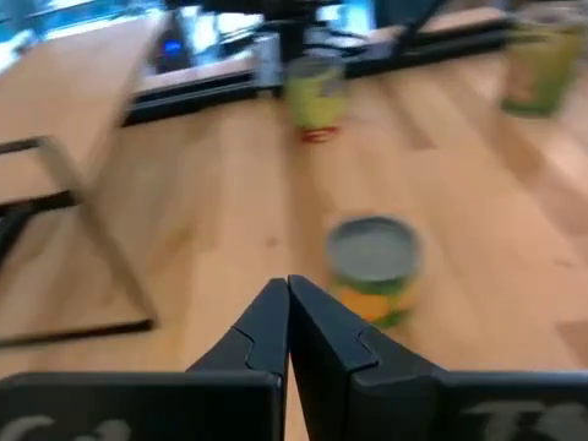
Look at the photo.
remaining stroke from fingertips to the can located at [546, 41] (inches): 12.8
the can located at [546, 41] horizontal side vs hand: right
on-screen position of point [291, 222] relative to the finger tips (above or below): above
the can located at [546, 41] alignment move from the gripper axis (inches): right: 11.1, up: 3.7
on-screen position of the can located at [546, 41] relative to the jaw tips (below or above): above
